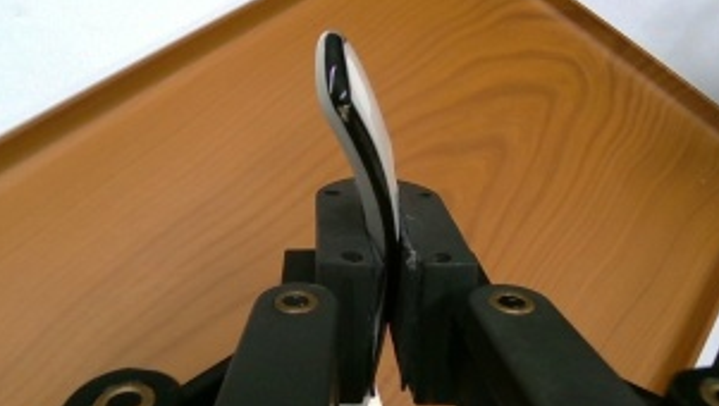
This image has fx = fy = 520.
Query: Which is closer to where the photo was taken from, pixel (213, 120) or the tray located at (106, 235)?
Result: the tray located at (106, 235)
Query: Which is closer to where the photo was taken from, pixel (498, 380) or pixel (464, 213)?
Result: pixel (498, 380)
Query: Which is closer to where the photo was taken from, pixel (684, 120) or pixel (717, 385)?
Result: pixel (717, 385)
Query: Which is closer to where the photo was taken from, pixel (39, 72) or pixel (655, 5)?
Result: pixel (39, 72)
